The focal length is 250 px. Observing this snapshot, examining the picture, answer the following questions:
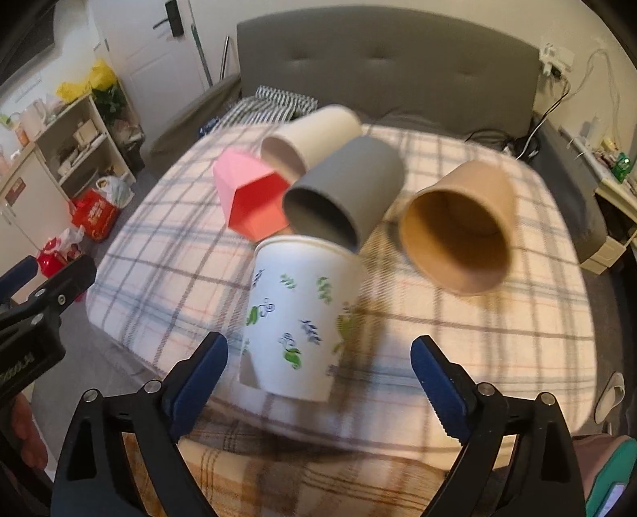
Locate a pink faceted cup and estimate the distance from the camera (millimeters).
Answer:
(252, 193), 191 millimeters

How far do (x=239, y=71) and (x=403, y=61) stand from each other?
72.0cm

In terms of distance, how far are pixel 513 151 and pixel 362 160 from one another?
82.9 cm

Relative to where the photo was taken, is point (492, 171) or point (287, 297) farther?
point (492, 171)

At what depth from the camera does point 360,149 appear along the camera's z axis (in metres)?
0.187

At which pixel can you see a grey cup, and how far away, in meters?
[345, 193], 0.157 meters

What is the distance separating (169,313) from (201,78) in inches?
54.16

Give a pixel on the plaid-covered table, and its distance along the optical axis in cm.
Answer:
[482,339], 15.1 cm

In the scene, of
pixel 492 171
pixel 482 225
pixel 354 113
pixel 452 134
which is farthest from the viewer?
pixel 354 113

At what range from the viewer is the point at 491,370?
13.6cm

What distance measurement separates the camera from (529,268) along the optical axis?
0.590 feet

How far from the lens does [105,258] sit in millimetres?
240

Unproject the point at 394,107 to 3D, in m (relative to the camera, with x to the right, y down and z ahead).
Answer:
(0.267, -0.541, 0.742)

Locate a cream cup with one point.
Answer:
(312, 137)

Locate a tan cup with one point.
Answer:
(458,230)

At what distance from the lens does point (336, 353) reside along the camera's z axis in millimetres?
123

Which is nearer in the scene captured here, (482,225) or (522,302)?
(522,302)

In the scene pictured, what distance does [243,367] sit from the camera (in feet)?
0.385

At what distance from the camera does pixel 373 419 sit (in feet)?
0.426

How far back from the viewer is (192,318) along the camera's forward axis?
7.26 inches

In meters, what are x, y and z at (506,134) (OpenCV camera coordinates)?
(0.670, -0.451, 0.620)

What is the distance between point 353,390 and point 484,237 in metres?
0.177
